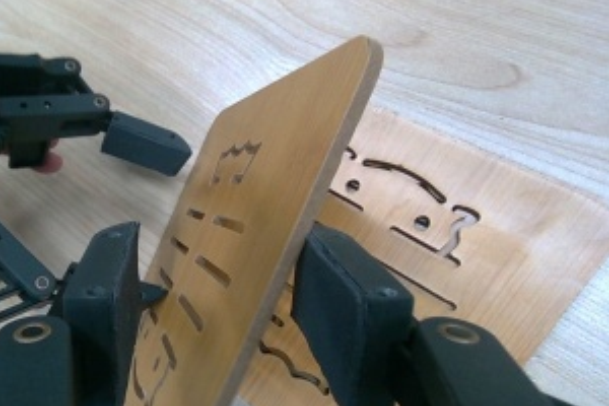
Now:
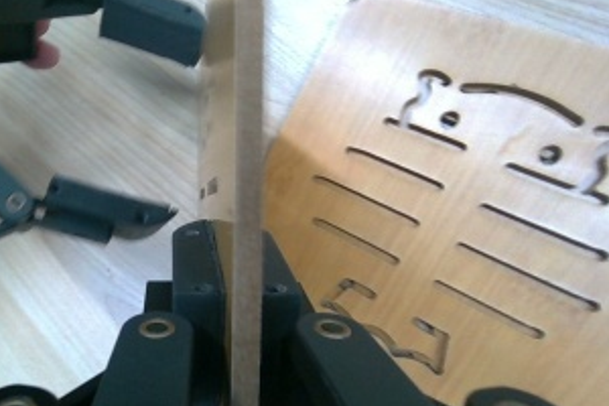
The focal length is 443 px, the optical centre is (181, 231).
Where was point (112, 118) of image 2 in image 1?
[85, 192]
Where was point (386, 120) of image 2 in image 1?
hidden
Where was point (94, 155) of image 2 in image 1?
[69, 224]
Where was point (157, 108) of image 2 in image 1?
[124, 183]
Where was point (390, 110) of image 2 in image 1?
hidden
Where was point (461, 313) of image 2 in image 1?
hidden
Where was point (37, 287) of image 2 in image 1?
hidden
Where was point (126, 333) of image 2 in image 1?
on the gripper
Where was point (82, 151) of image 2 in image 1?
[58, 221]
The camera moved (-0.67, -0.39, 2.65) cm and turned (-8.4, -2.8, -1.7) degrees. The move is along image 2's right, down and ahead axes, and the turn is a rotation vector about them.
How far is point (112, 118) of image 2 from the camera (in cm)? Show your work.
Same point in image 1: (85, 192)
Lens distortion: small
Without the rotation = (85, 192) rotated by (8.4, 2.8, 1.7) degrees = (108, 123)
Parallax in y = 123 − 118 = 5 px, too small to triangulate
Estimated depth ≈ 23.0 cm
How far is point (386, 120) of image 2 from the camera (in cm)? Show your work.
Same point in image 1: hidden, so can't triangulate
Estimated depth ≈ 16.2 cm
